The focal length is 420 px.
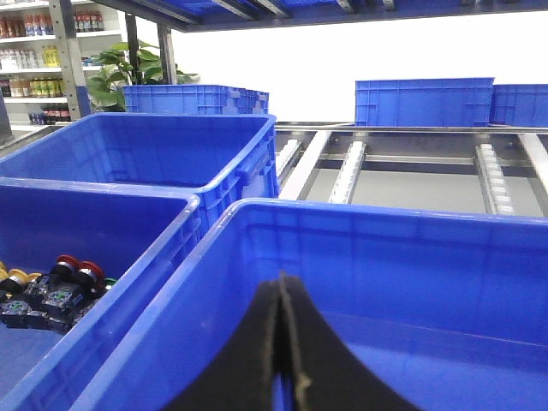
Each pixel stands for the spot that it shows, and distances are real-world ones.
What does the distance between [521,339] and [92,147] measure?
842 mm

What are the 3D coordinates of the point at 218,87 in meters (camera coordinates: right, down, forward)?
(-0.207, -0.422, 1.653)

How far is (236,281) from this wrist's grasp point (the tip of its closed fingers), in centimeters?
39.2

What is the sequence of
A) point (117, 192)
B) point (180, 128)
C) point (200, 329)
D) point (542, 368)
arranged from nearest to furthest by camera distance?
1. point (200, 329)
2. point (542, 368)
3. point (117, 192)
4. point (180, 128)

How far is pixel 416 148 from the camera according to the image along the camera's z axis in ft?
3.551

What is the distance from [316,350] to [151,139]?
88.2cm

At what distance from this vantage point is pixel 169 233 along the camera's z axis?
46.1cm

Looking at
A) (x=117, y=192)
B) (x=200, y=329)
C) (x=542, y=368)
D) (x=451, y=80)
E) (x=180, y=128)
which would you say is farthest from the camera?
(x=451, y=80)

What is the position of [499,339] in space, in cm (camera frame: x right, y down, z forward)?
(26.2, 16.5, 48.9)

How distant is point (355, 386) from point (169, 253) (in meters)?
0.409

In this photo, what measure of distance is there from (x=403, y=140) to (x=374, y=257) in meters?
0.671

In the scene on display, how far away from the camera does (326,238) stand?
19.42 inches

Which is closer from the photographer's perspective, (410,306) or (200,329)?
(200,329)

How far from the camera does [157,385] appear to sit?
35.0 cm

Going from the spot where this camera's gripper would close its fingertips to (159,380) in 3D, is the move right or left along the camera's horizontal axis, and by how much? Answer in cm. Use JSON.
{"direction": "left", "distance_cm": 9.6}

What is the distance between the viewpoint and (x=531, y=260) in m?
0.435

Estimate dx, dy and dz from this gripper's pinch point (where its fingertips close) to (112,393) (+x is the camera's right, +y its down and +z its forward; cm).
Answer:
(-11.4, 10.6, 18.0)

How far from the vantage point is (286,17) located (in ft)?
6.727

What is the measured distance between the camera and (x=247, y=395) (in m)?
0.065

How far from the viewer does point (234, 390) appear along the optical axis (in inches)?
2.60

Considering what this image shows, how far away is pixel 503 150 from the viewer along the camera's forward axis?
1019mm

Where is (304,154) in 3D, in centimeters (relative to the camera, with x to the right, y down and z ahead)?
(8.0, -10.1, 103.2)

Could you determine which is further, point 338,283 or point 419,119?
point 419,119

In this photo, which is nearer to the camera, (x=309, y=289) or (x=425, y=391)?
(x=425, y=391)

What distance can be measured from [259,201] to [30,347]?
359 millimetres

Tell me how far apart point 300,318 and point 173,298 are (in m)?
0.300

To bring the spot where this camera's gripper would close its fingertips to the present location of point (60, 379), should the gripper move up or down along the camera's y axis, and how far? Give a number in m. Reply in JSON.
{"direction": "down", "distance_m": 0.107}
